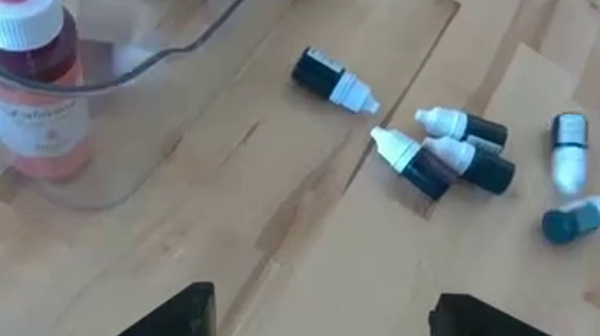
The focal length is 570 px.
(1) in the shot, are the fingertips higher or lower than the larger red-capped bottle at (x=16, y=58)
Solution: Lower.
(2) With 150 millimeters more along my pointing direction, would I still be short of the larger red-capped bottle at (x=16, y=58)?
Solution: Nope.
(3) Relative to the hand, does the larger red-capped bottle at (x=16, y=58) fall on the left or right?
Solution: Left.
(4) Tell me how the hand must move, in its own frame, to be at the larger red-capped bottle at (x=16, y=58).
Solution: Left by 94 millimeters; up by 39 millimeters; forward by 90 millimeters.
